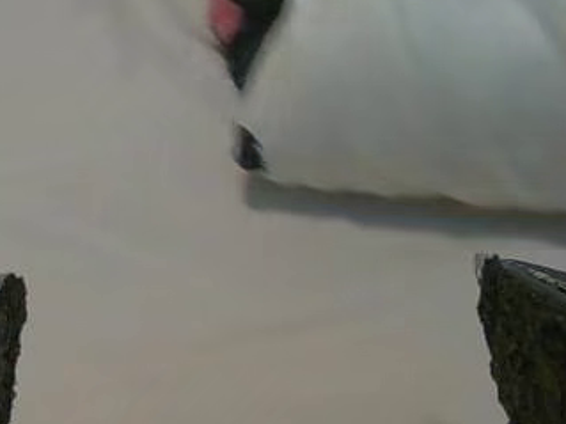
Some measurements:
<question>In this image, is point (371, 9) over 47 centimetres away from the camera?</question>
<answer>no</answer>
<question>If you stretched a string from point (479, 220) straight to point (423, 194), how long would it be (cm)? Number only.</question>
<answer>1.8</answer>
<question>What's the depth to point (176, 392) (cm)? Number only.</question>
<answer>21.2</answer>
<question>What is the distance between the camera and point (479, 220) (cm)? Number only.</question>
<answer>22.3</answer>
